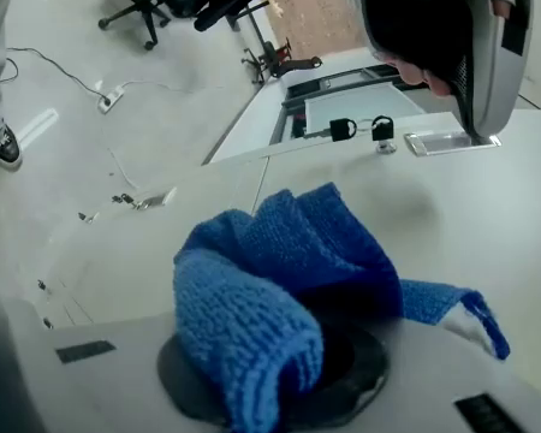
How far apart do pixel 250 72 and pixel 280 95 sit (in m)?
0.668

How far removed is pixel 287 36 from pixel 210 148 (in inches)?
135.96

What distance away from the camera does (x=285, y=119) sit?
2467mm

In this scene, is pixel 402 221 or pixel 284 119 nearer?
pixel 402 221

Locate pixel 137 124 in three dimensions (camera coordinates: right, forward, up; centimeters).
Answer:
(-87.9, 95.6, 58.1)

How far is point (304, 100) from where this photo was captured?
8.247 ft

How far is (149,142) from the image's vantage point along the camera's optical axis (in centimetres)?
103.3

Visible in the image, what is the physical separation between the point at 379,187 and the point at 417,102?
2.532m

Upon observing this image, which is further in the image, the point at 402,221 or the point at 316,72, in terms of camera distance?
the point at 316,72

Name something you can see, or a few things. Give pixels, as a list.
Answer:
- cloth [279,266]

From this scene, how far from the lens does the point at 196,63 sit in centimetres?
147.4

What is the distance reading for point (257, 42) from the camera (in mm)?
2668

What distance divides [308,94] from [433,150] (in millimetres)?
3029

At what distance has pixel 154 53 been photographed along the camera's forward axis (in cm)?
101.7

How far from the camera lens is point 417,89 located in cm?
171.5

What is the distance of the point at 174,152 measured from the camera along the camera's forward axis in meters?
1.206

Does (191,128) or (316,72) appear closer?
(191,128)

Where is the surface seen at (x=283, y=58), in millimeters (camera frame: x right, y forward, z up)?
(212, 2722, 2994)
